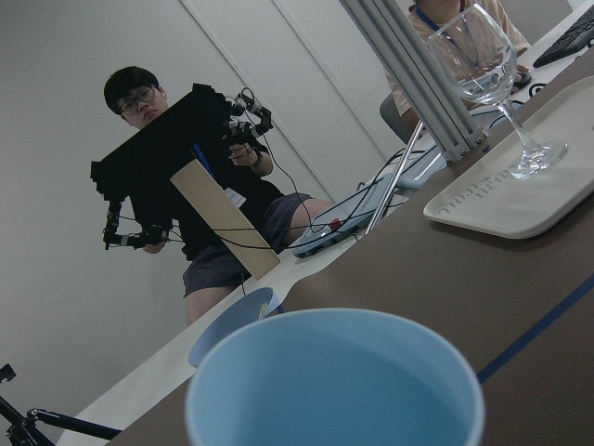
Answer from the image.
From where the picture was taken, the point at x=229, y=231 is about 49.4 in away.
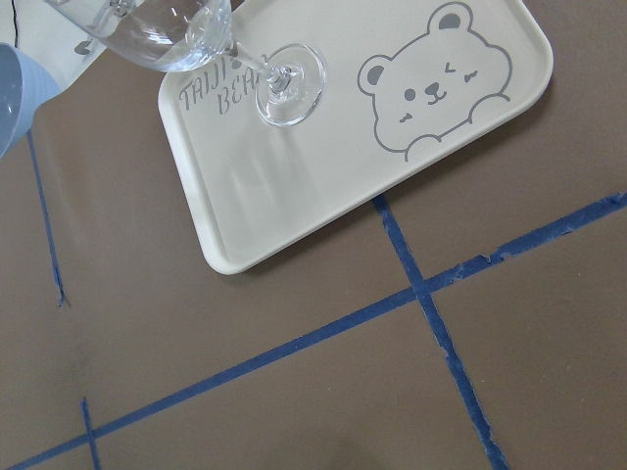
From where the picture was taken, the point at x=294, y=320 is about 14.5 in away.
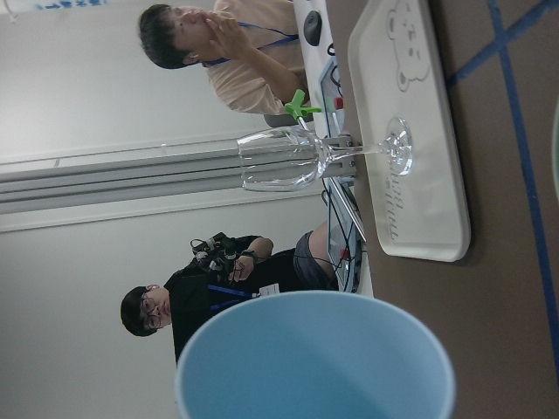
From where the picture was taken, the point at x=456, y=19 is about 13.7 in away.
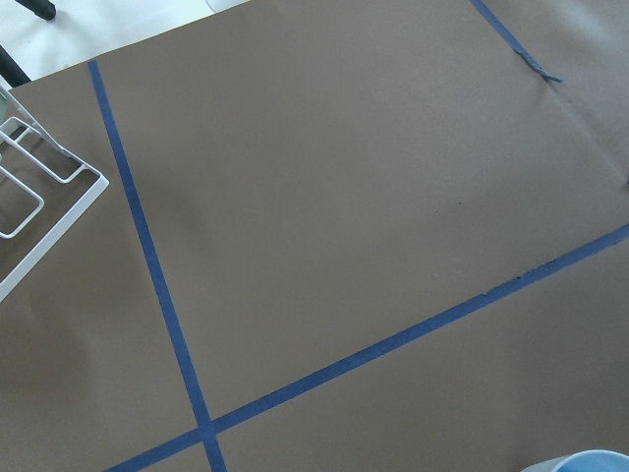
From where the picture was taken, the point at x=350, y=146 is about 16.6 in away.
